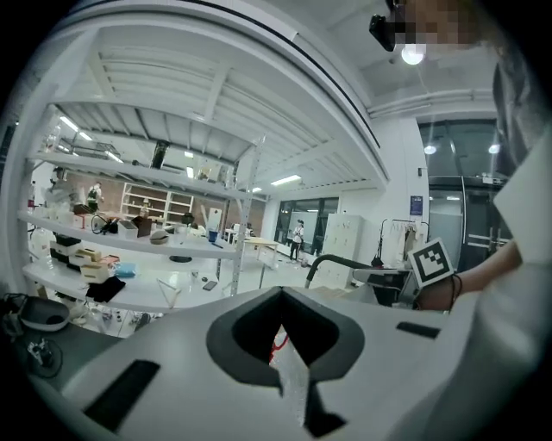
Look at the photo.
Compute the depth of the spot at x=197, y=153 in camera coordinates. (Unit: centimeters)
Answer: Somewhere near 111.9 cm.
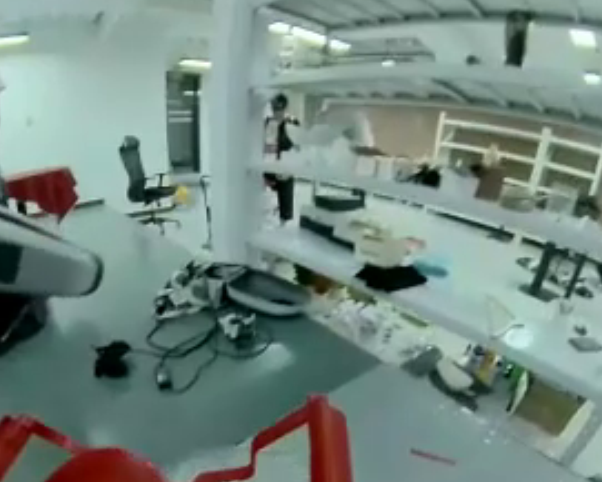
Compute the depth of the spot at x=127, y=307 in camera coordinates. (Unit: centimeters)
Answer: Somewhere near 180.3 cm.
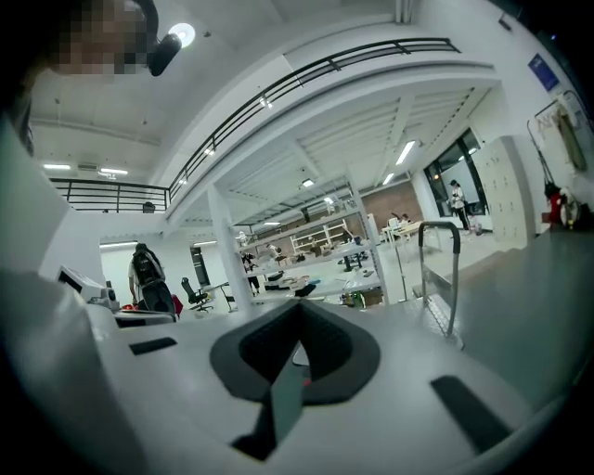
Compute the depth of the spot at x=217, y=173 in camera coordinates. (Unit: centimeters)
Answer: Somewhere near 205.1 cm.
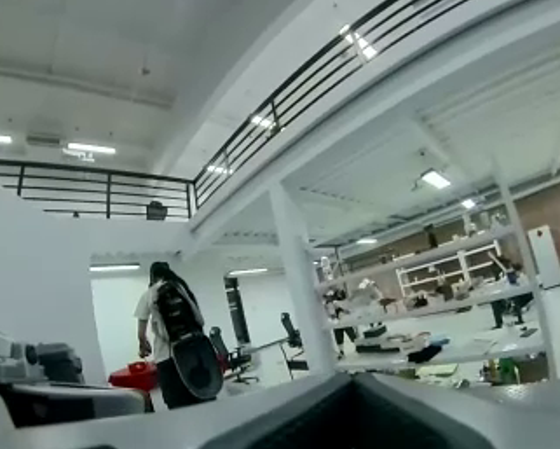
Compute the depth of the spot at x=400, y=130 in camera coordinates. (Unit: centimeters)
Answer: Somewhere near 271.2 cm.
